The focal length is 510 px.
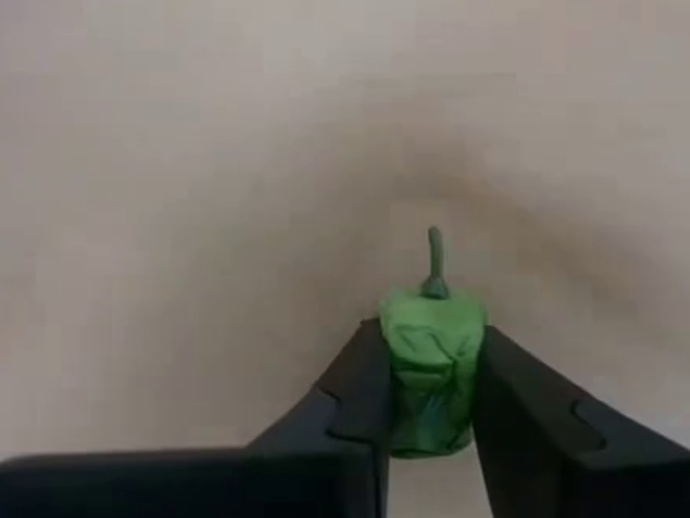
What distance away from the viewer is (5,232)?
0.375 feet

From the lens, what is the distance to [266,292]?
112 mm

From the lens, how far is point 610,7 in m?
0.10

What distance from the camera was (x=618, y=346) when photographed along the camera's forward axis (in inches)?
4.23

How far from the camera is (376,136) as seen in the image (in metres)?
0.10

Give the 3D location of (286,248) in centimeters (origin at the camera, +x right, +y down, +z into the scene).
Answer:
(-1.2, -0.2, 11.0)

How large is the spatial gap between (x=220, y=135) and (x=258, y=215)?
0.059 feet

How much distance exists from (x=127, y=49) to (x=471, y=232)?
0.257 feet

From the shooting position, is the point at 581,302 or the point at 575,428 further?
the point at 581,302

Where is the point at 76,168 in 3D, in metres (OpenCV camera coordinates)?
(-0.055, -0.019, 0.110)

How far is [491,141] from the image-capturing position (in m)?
0.10

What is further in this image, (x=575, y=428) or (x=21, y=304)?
(x=21, y=304)

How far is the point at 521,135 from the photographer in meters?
0.10

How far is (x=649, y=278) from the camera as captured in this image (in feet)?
0.34

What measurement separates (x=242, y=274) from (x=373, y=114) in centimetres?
4.3

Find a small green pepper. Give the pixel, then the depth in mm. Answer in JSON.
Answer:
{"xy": [431, 365], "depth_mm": 91}

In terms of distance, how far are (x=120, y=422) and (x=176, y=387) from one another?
16 mm
